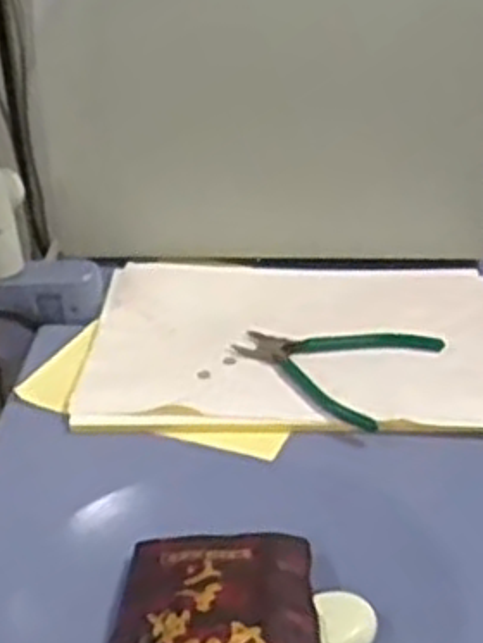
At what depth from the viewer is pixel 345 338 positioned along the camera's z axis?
2.613ft

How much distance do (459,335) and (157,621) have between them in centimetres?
35.5

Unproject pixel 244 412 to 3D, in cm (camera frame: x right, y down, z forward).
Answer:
(0.2, 6.3, 73.9)

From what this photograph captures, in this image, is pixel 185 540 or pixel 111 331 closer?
pixel 185 540

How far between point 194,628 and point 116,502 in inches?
5.02

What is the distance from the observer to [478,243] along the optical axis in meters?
0.939

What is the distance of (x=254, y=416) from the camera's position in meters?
0.735

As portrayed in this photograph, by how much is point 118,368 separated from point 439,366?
0.236 metres

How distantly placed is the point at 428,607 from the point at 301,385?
0.205 metres

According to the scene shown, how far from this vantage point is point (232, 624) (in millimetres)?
558

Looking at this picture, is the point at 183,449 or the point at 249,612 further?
the point at 183,449

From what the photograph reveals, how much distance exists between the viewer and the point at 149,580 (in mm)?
605

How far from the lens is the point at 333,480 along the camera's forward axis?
679mm

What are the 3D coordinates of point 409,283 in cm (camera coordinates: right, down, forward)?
(13.8, -3.1, 88.2)

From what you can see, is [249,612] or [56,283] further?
[56,283]

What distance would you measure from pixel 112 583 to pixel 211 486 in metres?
0.099

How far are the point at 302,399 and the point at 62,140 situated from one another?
0.334 meters

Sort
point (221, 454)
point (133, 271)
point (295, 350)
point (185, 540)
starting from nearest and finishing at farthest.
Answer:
point (185, 540), point (221, 454), point (295, 350), point (133, 271)

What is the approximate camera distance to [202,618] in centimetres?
56.7

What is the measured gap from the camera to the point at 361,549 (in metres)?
0.639

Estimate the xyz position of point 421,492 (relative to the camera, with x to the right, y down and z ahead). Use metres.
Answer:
(0.115, 0.108, 0.669)

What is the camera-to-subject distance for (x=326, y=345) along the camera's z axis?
0.790 meters

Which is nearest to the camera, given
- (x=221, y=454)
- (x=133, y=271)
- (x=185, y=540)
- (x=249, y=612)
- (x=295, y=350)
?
(x=249, y=612)
